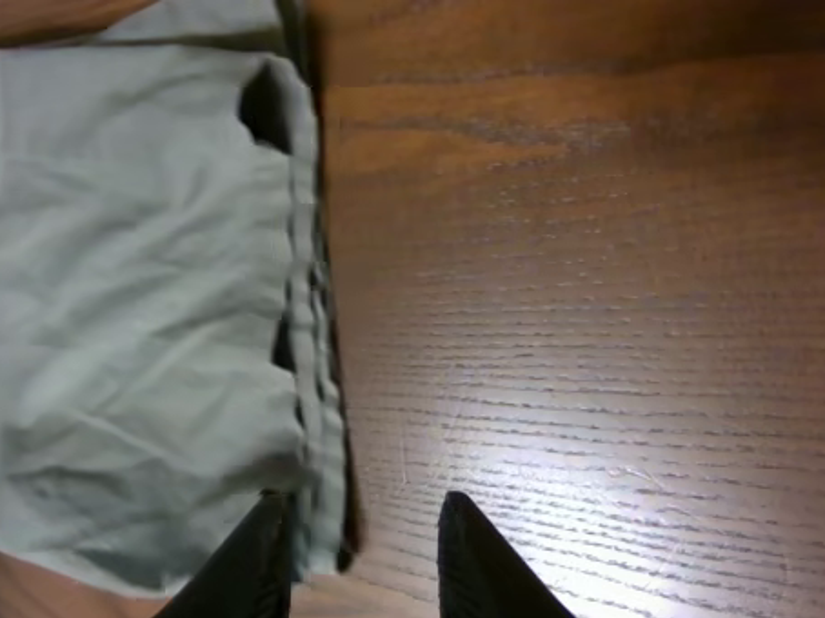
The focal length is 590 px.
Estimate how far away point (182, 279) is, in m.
0.261
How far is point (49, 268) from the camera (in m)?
0.301
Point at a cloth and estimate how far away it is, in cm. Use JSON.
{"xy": [55, 266], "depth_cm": 29.8}
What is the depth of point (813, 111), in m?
0.151
